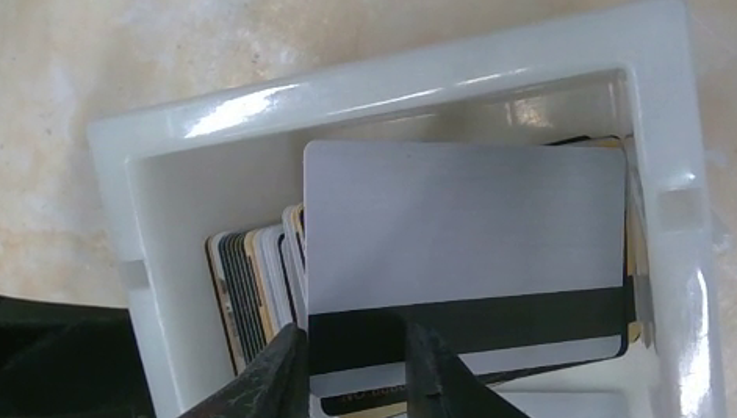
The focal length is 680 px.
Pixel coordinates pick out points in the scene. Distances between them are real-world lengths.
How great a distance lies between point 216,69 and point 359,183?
0.100 metres

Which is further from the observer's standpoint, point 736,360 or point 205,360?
point 736,360

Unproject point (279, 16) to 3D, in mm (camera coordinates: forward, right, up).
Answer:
(212, -27, 59)

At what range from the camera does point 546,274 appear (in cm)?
15.0

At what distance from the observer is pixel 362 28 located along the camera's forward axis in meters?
0.204

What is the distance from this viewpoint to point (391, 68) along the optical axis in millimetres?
131

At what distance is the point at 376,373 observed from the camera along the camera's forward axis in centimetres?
14.6

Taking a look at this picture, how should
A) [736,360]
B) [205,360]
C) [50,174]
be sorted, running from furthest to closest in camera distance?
[50,174], [736,360], [205,360]

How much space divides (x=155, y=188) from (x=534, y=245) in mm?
85

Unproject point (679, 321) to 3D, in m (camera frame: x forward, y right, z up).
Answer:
(0.128, 0.060, -0.022)

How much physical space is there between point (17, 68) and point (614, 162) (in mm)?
209

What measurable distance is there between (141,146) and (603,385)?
14.5 cm

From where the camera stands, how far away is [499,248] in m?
0.147

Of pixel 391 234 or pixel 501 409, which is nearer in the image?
pixel 501 409

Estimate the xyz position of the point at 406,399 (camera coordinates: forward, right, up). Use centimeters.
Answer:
(14.6, 0.8, -4.2)

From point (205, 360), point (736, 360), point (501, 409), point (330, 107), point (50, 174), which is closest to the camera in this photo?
point (501, 409)

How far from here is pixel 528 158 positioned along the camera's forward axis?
0.484 feet

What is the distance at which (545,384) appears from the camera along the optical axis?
20.4 cm

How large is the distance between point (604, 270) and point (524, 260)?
2.0 cm

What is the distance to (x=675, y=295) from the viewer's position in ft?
0.418

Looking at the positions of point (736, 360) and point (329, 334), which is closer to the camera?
point (329, 334)

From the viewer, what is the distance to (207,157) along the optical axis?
0.161 metres

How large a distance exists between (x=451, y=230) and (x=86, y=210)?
158 millimetres
